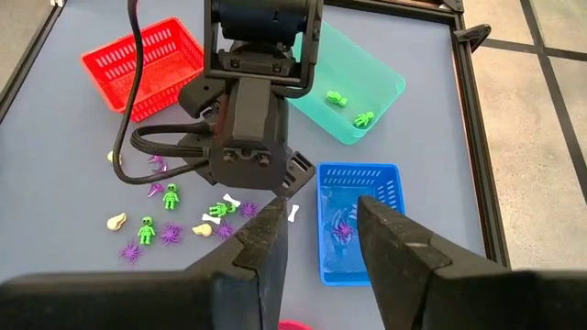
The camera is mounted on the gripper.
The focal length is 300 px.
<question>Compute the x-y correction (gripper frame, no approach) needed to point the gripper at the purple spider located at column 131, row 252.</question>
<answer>21.5cm left and 18.2cm down</answer>
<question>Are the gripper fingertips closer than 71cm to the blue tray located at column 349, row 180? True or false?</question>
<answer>True</answer>
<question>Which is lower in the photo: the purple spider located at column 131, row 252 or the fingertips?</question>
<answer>The purple spider located at column 131, row 252</answer>
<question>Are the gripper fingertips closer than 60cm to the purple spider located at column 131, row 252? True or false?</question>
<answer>True</answer>
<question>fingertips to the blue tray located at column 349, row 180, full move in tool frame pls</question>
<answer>7.1cm right, 11.8cm down and 29.9cm forward</answer>
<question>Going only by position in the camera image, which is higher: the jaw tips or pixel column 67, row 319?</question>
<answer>The jaw tips</answer>
